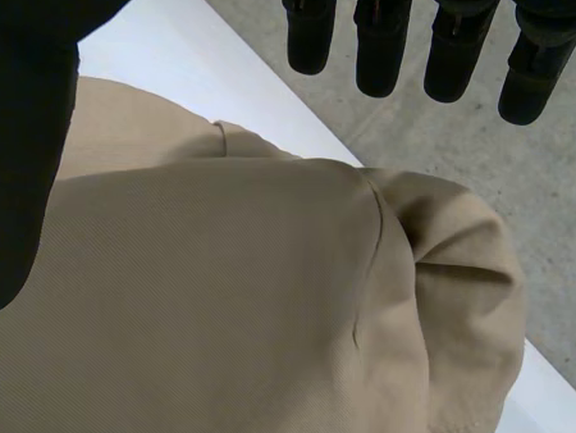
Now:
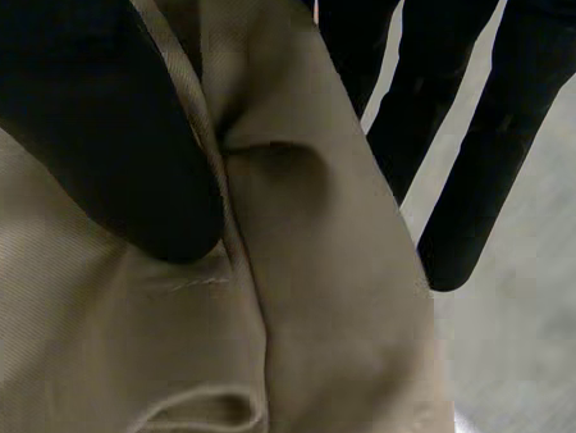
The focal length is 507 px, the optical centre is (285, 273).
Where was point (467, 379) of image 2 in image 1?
[566, 328]
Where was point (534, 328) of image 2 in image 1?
out of view
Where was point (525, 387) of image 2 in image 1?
out of view
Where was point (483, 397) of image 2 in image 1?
out of view
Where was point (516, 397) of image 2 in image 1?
out of view
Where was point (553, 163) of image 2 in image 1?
out of view
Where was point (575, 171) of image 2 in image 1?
out of view
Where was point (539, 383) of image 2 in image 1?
out of view
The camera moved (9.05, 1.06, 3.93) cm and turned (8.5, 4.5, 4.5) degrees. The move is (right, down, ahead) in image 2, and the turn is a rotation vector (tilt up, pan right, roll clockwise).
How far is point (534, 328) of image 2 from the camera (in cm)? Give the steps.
Same point in image 1: out of view, so can't triangulate
Depth by eye ~ 53.9 cm
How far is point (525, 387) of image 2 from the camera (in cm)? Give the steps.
Same point in image 1: out of view, so can't triangulate
Depth by eye ~ 55.2 cm
